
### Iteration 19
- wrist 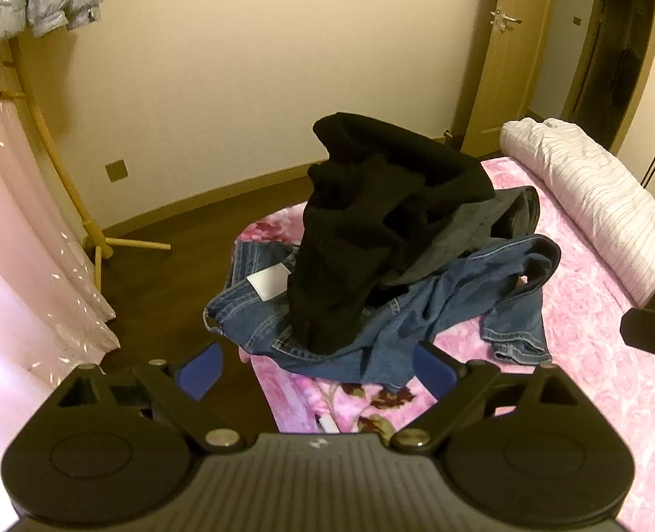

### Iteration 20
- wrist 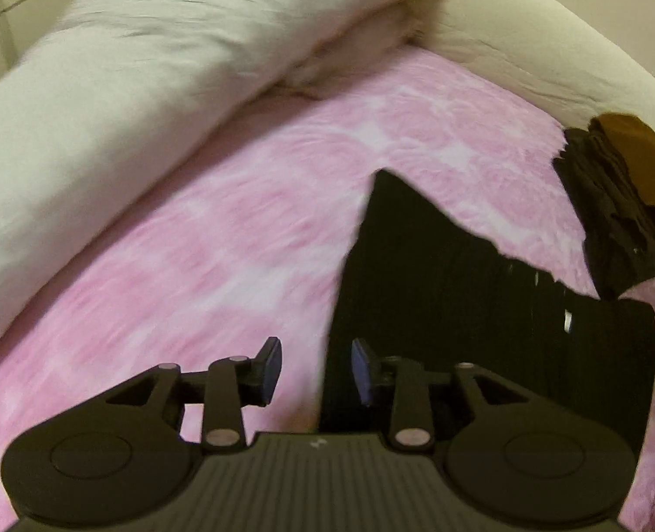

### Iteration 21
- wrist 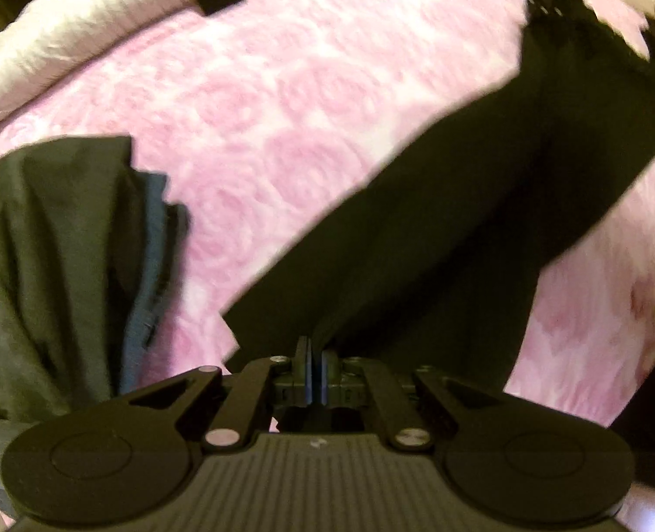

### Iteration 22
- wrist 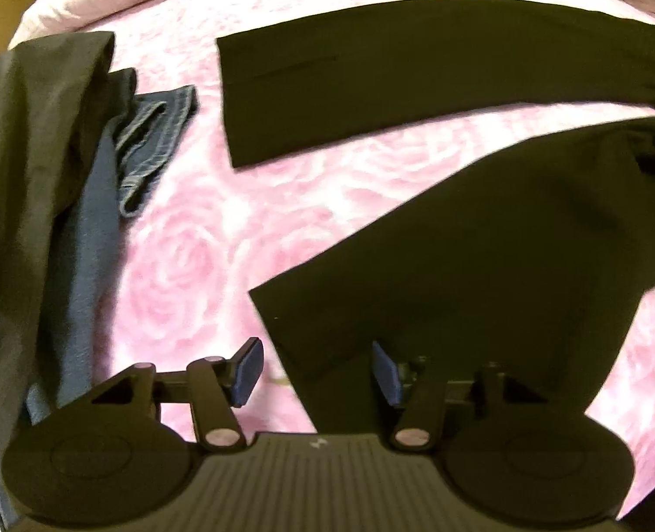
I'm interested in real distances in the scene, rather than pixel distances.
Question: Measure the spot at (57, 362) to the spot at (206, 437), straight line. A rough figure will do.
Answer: Taking depth into account, the spot at (57, 362) and the spot at (206, 437) are 0.20 meters apart.

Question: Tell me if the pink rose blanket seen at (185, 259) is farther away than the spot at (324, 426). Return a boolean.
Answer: True

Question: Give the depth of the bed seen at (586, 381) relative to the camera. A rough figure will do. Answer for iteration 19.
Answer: Along the camera's viewing axis, the bed seen at (586, 381) is 0.51 meters out.

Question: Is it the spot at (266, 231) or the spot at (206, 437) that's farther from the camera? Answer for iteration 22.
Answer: Between the spot at (206, 437) and the spot at (266, 231), the one that lies farther from the camera is the spot at (266, 231).

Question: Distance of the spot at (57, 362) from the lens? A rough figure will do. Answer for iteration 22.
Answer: The spot at (57, 362) appears at a camera distance of 0.17 meters.

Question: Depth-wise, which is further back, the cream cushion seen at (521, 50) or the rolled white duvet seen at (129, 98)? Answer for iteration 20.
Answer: Of the cream cushion seen at (521, 50) and the rolled white duvet seen at (129, 98), the one sitting further away is the cream cushion.

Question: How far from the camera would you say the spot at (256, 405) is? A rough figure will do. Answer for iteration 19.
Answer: Along the camera's viewing axis, the spot at (256, 405) is 1.05 meters out.

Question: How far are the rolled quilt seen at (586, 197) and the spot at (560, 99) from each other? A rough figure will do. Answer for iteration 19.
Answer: The distance of the rolled quilt seen at (586, 197) from the spot at (560, 99) is about 1.70 meters.

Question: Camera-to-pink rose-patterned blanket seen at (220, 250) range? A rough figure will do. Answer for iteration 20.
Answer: The camera sees the pink rose-patterned blanket seen at (220, 250) at a depth of 0.29 meters.

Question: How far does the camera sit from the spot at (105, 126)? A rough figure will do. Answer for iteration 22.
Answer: The spot at (105, 126) has a depth from the camera of 0.22 meters.

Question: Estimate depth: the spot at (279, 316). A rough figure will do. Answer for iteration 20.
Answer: The spot at (279, 316) is at a depth of 0.26 meters.

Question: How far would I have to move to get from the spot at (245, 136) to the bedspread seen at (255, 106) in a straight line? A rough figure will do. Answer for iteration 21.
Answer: The vector from the spot at (245, 136) to the bedspread seen at (255, 106) has a length of 0.04 meters.

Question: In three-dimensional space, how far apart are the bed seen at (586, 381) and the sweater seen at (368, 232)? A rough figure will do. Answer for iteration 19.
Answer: The straight-line distance between the bed seen at (586, 381) and the sweater seen at (368, 232) is 0.61 meters.

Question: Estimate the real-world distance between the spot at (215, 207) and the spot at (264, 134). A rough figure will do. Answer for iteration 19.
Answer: The vector from the spot at (215, 207) to the spot at (264, 134) has a length of 0.49 meters.

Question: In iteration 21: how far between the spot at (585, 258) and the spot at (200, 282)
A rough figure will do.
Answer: In the real scene, the spot at (585, 258) and the spot at (200, 282) are separated by 0.38 meters, point to point.

